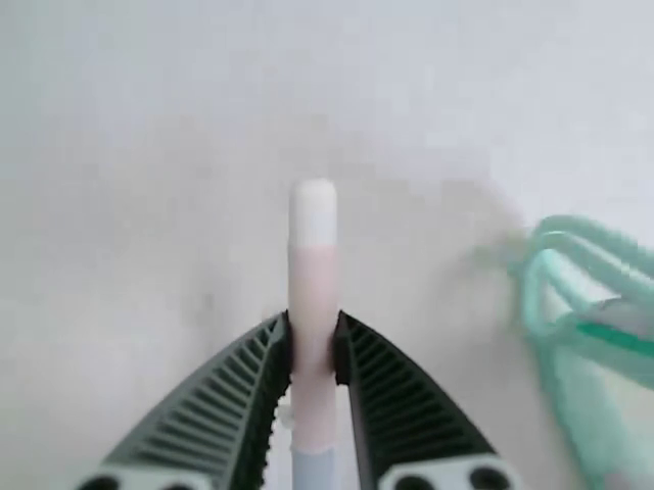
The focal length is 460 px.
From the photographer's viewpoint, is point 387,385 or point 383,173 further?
point 383,173

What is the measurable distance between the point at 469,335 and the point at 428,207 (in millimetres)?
58

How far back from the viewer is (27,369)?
19.8 centimetres

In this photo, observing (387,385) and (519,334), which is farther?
(519,334)

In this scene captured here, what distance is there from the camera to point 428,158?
0.191 metres

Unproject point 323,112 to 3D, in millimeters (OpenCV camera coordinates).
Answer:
(-2, -54, 187)

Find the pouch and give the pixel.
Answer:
[582, 307]

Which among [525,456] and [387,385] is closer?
[387,385]

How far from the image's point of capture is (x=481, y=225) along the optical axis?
195 mm

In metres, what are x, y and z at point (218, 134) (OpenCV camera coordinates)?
(-0.045, -0.046, 0.188)

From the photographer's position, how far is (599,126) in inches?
7.48

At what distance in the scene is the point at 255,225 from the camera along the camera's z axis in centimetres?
19.3

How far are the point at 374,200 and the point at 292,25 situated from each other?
76 millimetres

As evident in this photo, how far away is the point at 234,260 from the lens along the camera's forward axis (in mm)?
195

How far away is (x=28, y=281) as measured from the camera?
0.194 metres

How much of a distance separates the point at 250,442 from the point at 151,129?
142mm

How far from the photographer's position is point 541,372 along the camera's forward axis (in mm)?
202
